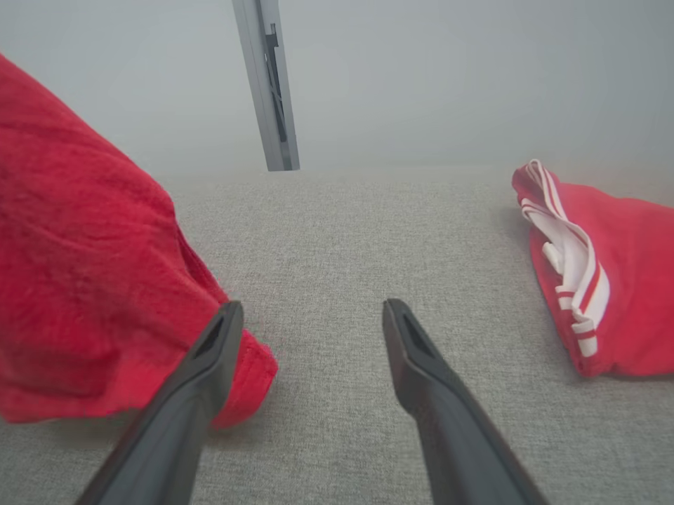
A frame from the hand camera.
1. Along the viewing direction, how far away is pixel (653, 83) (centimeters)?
That's 59.0 cm.
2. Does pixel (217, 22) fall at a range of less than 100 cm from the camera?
yes
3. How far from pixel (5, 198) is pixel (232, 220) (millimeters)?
It's about 225 mm.
